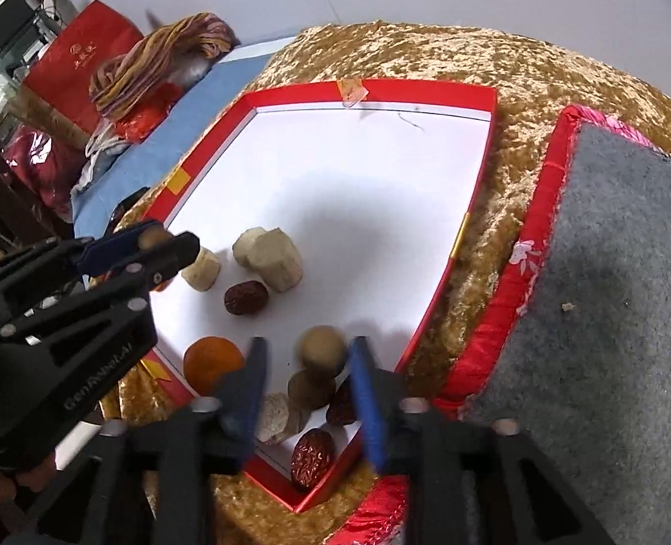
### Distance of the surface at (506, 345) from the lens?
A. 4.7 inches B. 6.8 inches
A.

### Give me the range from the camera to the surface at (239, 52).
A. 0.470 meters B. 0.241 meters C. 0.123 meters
A.

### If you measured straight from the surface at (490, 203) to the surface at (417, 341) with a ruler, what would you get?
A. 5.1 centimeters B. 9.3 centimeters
B.

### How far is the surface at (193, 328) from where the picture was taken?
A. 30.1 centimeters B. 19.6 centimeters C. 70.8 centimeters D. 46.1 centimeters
B.

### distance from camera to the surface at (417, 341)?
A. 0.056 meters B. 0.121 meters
B.

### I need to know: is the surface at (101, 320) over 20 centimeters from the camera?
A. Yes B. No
B.

